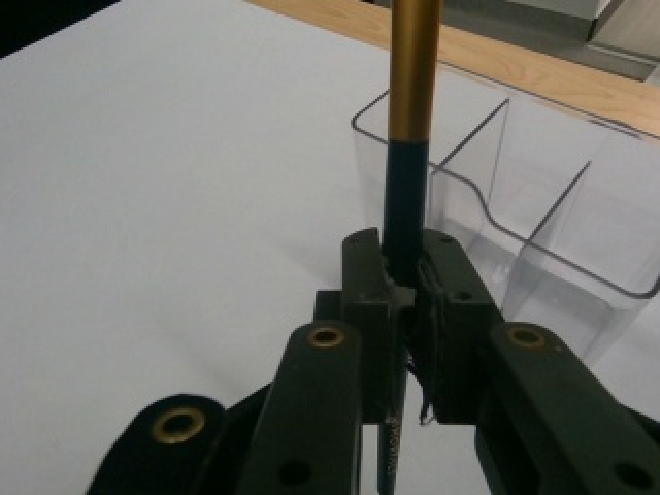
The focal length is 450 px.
Question: From this vantage point, how far off is the spot at pixel (491, 256)? Round it.
Answer: The camera is 18 centimetres from the spot at pixel (491, 256).

Question: Work out how far the spot at pixel (361, 246) is from the spot at pixel (122, 370). Round it.
Answer: Around 20 centimetres, point to point.

Question: Check if the spot at pixel (122, 370) is closer to camera than the spot at pixel (361, 246).
Answer: no

Question: Find the real distance, not the image one, between the spot at pixel (75, 153) and the spot at pixel (458, 397). Round it.
Answer: Approximately 39 centimetres.

Question: Tell me if the spot at pixel (590, 199) is nearer to the camera than 11 centimetres.
Answer: no

Question: How far does the spot at pixel (75, 153) lie from the point of view of this shot? Round it.
Answer: Around 37 centimetres.

